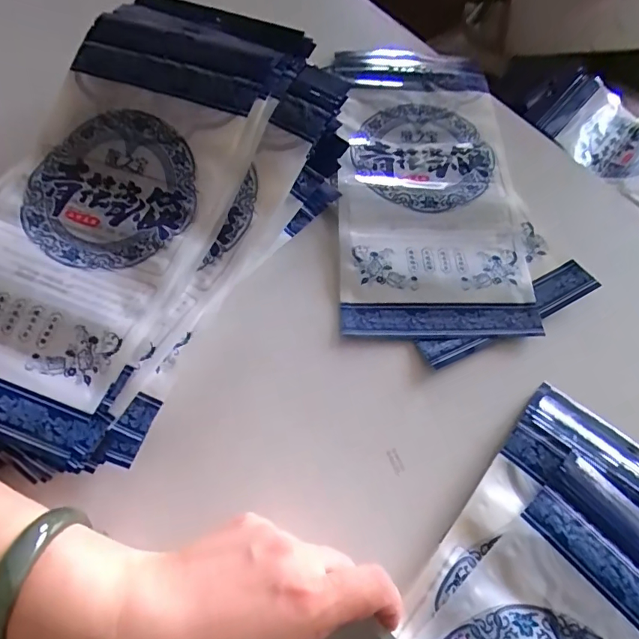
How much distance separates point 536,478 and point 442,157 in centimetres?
27.4

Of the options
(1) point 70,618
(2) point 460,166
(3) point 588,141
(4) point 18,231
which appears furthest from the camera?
(3) point 588,141

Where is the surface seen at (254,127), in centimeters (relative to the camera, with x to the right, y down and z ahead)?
(-4.5, -13.4, 32.4)

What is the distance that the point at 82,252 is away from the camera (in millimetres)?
314

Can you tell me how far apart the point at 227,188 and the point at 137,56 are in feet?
0.37

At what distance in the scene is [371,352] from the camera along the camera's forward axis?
1.098ft

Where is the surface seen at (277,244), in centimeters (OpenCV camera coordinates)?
(-3.2, -5.7, 35.2)

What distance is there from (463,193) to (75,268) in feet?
0.99

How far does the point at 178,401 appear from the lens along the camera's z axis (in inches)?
12.04

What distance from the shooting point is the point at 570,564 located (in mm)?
268

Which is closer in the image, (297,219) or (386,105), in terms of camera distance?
(297,219)

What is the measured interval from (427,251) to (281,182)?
0.13m

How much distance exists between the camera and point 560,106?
732 millimetres

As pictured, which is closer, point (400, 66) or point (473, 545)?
point (473, 545)

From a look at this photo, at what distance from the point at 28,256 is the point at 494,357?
1.075ft

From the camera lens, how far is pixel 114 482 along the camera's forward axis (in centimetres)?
30.1

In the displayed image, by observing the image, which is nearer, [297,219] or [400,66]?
[297,219]

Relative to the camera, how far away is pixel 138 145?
324 millimetres

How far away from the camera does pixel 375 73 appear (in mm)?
460

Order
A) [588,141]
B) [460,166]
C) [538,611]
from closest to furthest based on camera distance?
[538,611] < [460,166] < [588,141]

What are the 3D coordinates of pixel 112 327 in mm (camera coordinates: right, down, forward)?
(-129, 5, 289)

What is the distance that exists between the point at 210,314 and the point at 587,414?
0.882 ft

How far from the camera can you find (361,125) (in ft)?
1.39
